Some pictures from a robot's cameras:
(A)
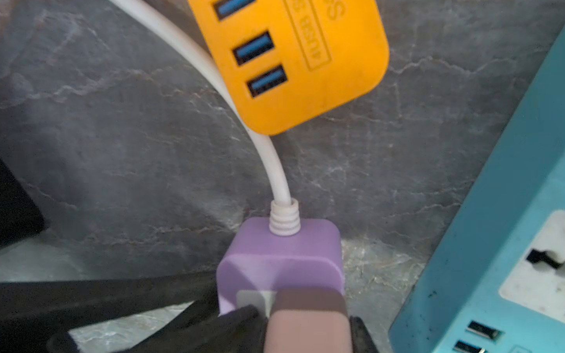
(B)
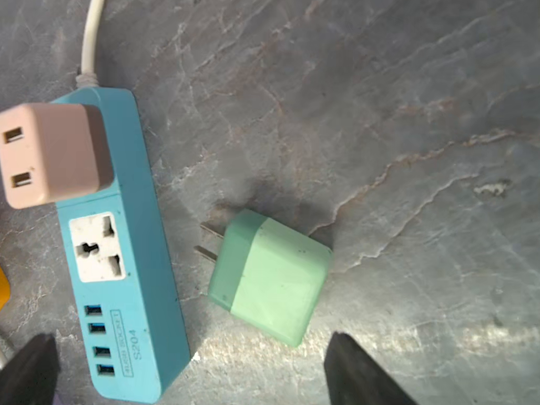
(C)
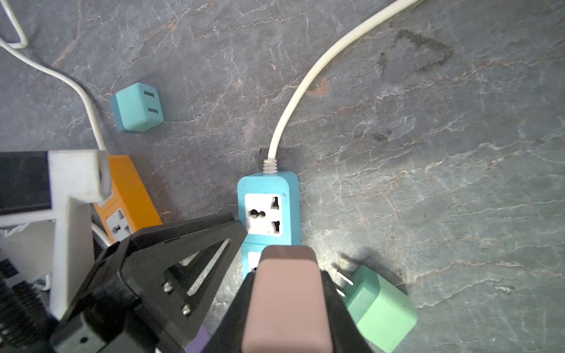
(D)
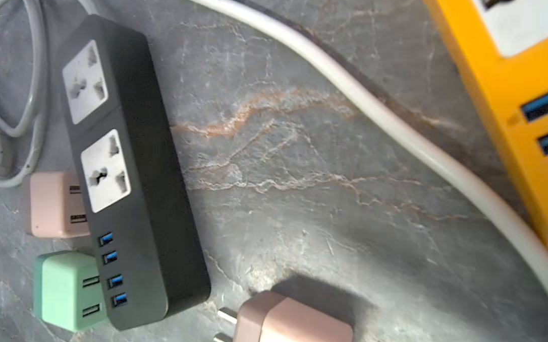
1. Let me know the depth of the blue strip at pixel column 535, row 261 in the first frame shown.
3.3in
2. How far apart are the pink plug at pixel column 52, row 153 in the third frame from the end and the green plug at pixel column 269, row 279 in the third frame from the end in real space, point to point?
4.1in
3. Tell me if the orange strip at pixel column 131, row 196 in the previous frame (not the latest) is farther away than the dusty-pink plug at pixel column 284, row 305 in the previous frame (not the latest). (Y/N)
Y
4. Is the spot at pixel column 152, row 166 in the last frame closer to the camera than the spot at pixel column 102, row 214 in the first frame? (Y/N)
N
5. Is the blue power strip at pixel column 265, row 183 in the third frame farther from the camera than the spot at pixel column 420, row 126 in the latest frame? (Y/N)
Y
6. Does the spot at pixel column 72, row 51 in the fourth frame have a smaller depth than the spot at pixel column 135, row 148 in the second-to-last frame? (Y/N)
Y
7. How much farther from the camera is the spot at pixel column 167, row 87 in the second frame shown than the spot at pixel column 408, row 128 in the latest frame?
2.2in
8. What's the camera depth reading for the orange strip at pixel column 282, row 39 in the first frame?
3.1in
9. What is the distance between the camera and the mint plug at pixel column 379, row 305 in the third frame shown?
5.9in
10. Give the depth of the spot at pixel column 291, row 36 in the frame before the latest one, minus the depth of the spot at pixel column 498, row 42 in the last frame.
3.3in
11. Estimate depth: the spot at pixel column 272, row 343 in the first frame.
2.9in
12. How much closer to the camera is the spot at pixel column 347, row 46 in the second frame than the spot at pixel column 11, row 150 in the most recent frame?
5.0in
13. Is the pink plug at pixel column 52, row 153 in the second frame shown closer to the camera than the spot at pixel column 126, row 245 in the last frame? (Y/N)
Y
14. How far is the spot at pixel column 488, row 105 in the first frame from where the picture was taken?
3.9in
